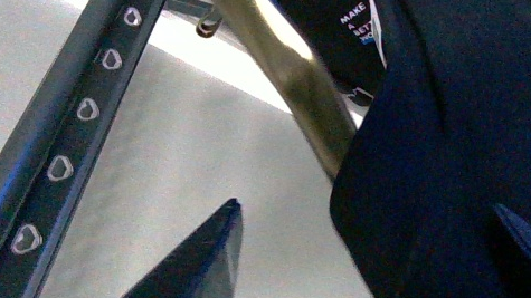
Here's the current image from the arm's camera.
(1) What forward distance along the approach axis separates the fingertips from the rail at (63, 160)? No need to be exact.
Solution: 0.22 meters.
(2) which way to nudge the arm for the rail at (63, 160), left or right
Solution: Left.
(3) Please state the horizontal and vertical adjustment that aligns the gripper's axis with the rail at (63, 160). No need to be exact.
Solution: Left: 0.22 meters, down: 0.13 meters.
